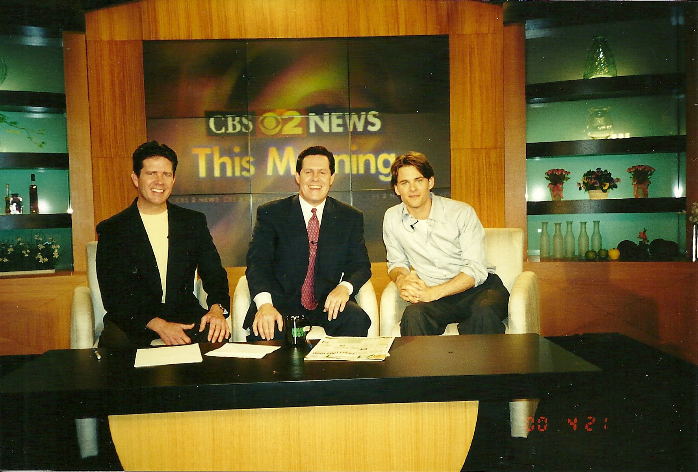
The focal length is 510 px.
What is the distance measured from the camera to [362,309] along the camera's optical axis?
2.46 m

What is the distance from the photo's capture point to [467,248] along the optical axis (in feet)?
8.63

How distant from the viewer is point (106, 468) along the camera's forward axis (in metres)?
2.07

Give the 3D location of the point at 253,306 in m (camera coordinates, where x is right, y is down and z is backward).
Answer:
(-0.45, 0.33, -2.42)

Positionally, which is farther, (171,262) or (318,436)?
(171,262)

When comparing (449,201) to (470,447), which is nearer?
(470,447)

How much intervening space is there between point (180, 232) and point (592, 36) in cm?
331

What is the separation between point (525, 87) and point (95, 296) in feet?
10.1

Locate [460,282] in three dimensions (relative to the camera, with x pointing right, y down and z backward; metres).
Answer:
(0.55, 0.23, -2.54)

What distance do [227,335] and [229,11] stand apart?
7.80 ft

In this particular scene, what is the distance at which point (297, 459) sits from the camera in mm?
1688

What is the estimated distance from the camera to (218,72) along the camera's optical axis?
3.67m

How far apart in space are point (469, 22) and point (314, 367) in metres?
2.95

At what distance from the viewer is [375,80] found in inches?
146

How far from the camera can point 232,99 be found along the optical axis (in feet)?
12.1

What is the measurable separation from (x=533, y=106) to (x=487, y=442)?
2613mm

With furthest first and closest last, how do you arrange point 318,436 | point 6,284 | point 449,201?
point 6,284 > point 449,201 > point 318,436

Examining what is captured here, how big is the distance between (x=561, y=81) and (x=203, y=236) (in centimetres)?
282

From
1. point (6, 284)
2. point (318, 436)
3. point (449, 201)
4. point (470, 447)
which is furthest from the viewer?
point (6, 284)

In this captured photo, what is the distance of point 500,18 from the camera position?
3.57 metres

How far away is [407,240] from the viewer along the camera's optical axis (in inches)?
106

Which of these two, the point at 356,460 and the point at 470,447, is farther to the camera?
the point at 470,447

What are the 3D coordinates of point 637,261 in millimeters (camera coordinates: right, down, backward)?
(1944, 174, -3465)
